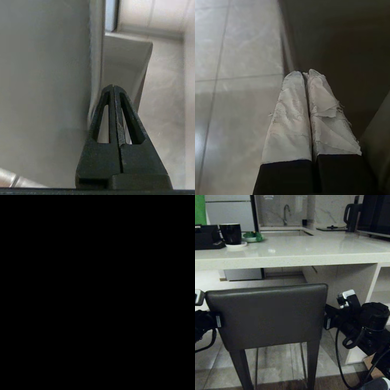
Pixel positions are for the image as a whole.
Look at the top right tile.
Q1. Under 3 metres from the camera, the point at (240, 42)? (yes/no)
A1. yes

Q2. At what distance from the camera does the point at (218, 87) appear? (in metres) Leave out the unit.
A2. 1.054

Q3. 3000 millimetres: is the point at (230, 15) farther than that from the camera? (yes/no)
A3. no

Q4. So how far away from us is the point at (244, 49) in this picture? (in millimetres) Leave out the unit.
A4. 1204

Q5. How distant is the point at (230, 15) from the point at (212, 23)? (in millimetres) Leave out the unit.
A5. 118

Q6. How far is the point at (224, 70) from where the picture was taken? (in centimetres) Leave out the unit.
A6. 111.8

